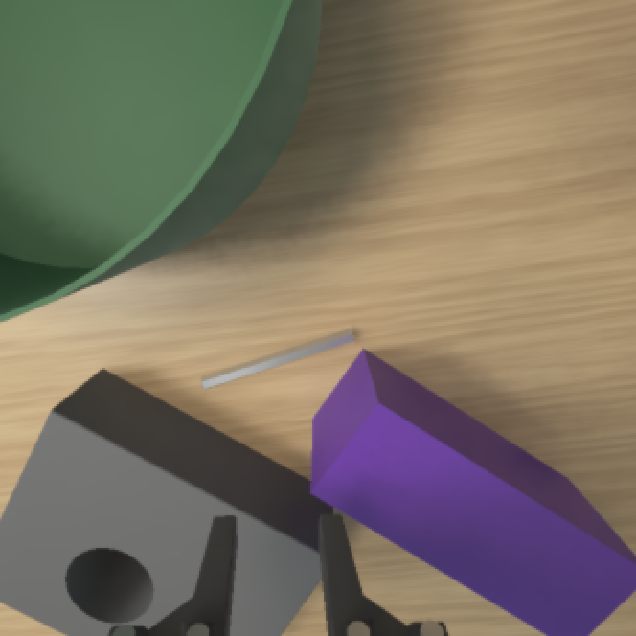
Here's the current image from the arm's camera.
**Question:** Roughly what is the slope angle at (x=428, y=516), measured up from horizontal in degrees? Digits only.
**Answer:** 0

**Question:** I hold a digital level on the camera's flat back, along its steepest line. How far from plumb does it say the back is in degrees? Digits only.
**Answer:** 76

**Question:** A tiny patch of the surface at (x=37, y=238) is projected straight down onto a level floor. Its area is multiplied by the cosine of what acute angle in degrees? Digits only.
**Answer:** 0

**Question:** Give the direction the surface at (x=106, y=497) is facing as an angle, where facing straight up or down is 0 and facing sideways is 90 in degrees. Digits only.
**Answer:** 0

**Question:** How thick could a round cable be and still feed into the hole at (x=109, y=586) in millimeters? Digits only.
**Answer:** 34

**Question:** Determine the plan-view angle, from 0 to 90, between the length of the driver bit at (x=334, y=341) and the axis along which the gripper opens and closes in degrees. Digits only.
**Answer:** 20

